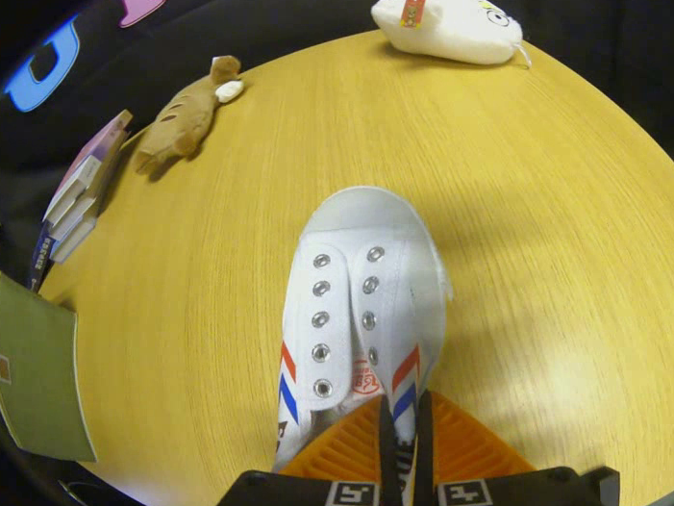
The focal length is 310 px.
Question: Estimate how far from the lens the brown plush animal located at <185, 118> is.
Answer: I'd estimate 14.5 in.

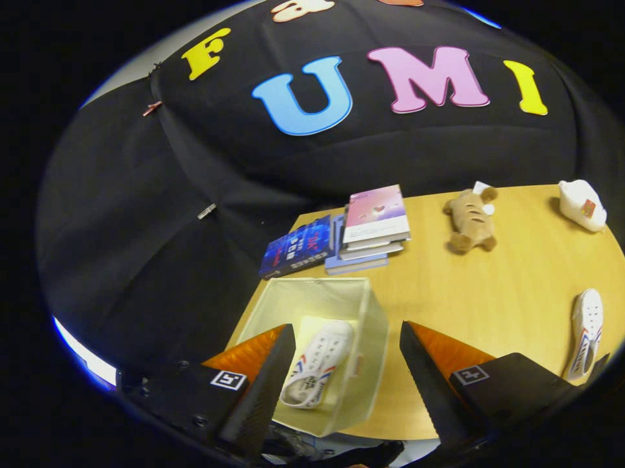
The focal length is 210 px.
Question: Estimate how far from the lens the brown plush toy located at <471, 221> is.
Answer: I'd estimate 15.9 in.

